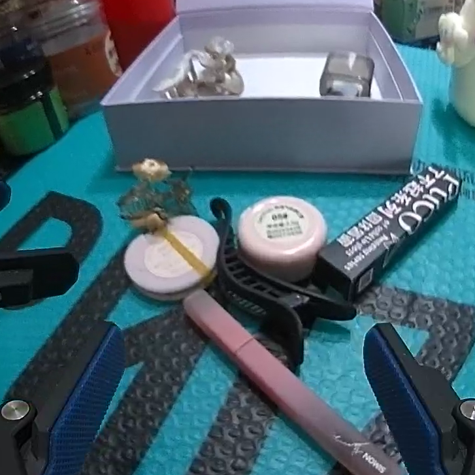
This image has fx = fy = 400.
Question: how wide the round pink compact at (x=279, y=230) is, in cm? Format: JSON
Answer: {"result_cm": 4.6}

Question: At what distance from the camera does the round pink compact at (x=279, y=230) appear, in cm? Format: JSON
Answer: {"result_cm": 21.0}

